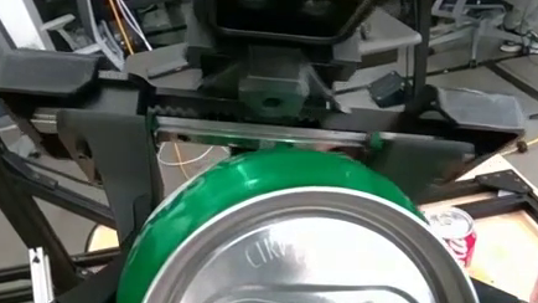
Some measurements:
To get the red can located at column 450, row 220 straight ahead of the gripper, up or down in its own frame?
down

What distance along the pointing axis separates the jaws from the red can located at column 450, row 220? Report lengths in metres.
0.328

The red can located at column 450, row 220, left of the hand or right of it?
right

